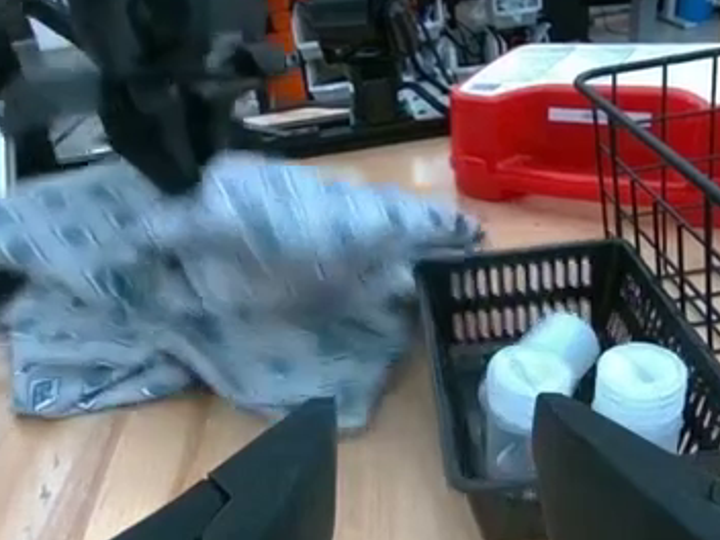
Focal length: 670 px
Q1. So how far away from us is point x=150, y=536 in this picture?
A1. 6.1 cm

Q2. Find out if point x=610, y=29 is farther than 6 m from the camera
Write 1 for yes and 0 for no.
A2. 0

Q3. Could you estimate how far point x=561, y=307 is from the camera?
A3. 37.0 cm

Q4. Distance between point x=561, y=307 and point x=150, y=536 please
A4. 33.6 cm

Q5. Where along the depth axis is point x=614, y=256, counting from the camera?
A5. 34.9 cm

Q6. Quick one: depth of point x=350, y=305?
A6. 37.0 cm

